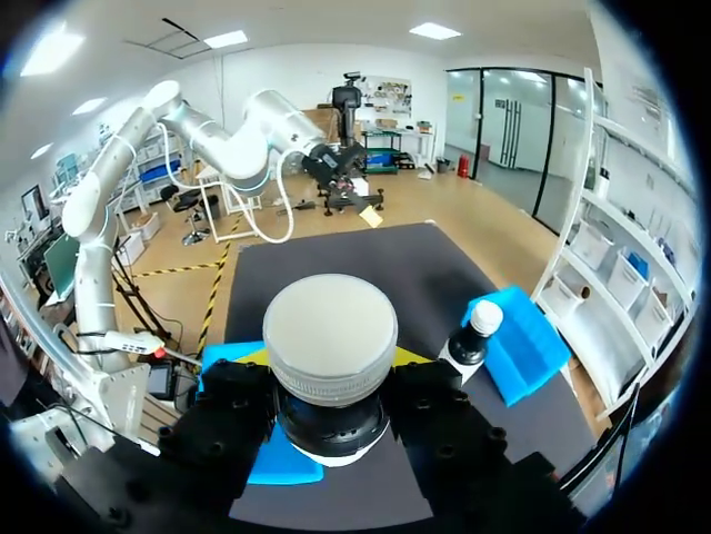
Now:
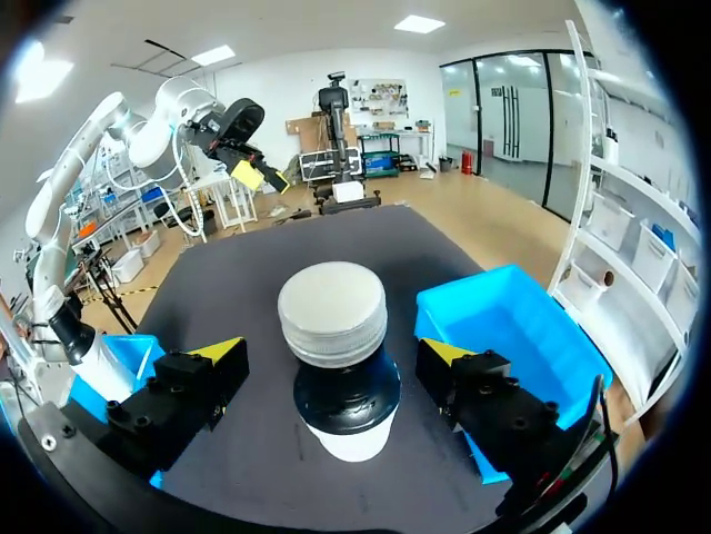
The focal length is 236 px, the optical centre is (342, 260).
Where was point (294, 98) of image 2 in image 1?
[301, 88]
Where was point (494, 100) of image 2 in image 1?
[497, 111]
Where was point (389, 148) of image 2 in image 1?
[390, 146]
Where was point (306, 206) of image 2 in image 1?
[308, 197]
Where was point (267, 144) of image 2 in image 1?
hidden
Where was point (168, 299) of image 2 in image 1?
[251, 301]
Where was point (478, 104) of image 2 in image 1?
[480, 112]
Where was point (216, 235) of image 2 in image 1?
[220, 221]
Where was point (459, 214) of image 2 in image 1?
[454, 217]
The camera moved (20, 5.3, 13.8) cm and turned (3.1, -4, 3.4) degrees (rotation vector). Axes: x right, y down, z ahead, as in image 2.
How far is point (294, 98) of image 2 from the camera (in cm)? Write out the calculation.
Same point in image 1: (301, 88)
Lens distortion: too large to triangulate
Depth ≈ 337.2 cm
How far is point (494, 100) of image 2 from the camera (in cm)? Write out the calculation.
Same point in image 1: (497, 111)
Lens distortion: too large to triangulate
Depth ≈ 258.9 cm
